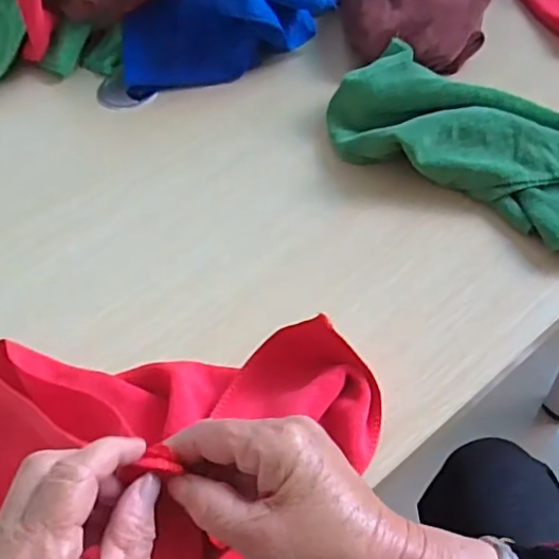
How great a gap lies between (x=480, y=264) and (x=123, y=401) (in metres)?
0.30

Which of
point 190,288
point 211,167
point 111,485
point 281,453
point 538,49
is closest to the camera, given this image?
point 281,453

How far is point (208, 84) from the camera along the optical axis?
71.8 cm

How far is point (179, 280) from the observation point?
54.1 centimetres

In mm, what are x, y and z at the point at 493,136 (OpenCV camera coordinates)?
(191, -125, 545)

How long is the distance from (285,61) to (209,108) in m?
0.10

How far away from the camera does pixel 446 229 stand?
525 mm

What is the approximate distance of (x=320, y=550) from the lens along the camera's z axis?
9.66 inches

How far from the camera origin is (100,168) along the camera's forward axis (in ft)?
2.12

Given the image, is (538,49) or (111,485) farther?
(538,49)

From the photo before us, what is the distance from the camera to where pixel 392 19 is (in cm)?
67.6

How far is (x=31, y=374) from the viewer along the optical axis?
0.46m

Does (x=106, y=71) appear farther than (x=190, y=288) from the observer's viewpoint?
Yes

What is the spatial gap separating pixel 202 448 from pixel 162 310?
0.26 metres

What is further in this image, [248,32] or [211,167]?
[248,32]

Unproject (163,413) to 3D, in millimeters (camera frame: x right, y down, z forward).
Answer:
(-80, 94, 425)

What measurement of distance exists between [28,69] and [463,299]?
1.913ft

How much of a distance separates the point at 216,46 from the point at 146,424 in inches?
18.47

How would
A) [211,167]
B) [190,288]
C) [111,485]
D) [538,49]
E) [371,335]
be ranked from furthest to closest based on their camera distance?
[538,49]
[211,167]
[190,288]
[371,335]
[111,485]

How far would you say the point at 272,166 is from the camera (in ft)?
2.00

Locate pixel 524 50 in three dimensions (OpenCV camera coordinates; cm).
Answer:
(27.2, -25.0, 68.9)

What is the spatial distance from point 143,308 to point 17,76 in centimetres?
39.9

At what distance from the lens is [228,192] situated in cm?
59.8
